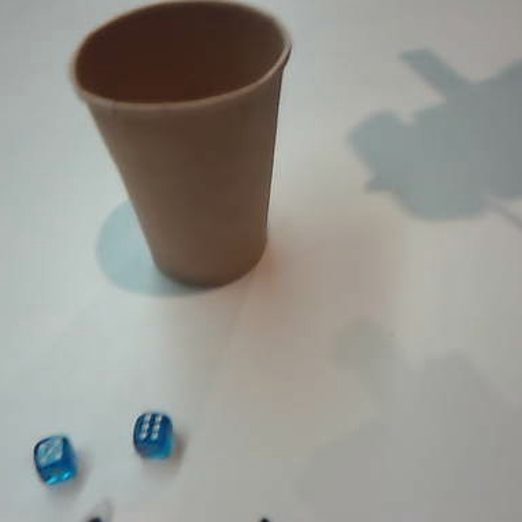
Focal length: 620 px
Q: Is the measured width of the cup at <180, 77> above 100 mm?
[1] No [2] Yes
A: 1
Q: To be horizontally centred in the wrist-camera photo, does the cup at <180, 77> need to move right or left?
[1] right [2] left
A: 1
